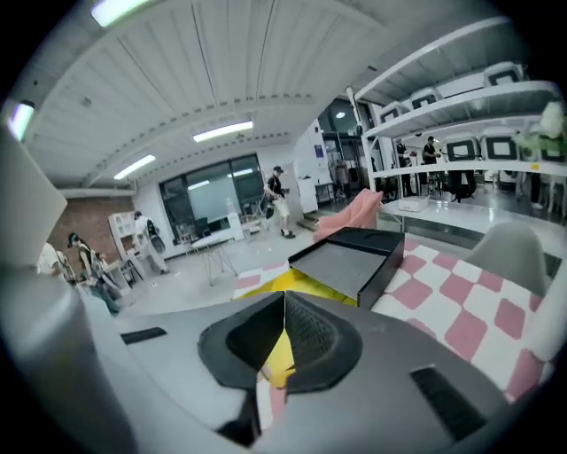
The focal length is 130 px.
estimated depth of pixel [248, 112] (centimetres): 233
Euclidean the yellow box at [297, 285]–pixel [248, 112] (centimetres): 340
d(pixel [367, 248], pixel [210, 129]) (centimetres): 377
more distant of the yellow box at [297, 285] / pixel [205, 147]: pixel [205, 147]
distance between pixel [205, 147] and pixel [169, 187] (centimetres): 204
